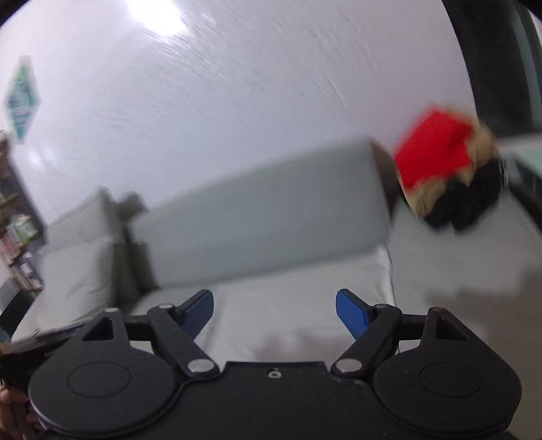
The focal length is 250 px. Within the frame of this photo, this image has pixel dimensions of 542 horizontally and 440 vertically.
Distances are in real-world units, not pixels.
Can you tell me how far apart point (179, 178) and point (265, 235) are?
40.5 centimetres

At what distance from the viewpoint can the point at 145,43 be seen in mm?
560

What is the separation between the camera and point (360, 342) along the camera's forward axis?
0.069 meters

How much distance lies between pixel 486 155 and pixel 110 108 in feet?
3.752

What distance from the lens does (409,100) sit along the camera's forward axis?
1.720 feet

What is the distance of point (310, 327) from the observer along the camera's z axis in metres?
0.447

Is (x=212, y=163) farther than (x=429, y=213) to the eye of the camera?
Yes

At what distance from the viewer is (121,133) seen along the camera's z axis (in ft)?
2.523

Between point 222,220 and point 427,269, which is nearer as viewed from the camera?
point 427,269

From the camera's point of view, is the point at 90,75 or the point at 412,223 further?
the point at 90,75

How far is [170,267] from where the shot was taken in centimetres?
80.6

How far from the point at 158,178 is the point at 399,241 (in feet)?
2.659

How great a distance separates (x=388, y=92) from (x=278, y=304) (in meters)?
0.594

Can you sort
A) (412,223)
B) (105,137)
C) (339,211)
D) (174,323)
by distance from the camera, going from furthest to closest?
1. (105,137)
2. (339,211)
3. (412,223)
4. (174,323)

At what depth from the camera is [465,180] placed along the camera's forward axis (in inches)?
13.81

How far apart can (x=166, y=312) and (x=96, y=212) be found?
98.4 centimetres

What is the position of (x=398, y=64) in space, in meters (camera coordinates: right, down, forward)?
(0.313, -0.440, 0.480)

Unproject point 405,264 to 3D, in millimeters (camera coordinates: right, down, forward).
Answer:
(249, 57, 440)

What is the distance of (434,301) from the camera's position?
32.3cm

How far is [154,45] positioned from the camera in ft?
1.847

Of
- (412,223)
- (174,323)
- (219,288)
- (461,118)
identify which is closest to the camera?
(174,323)

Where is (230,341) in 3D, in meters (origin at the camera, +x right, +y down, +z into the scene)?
(-0.097, 0.223, 0.491)

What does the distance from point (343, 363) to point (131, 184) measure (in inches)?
41.54
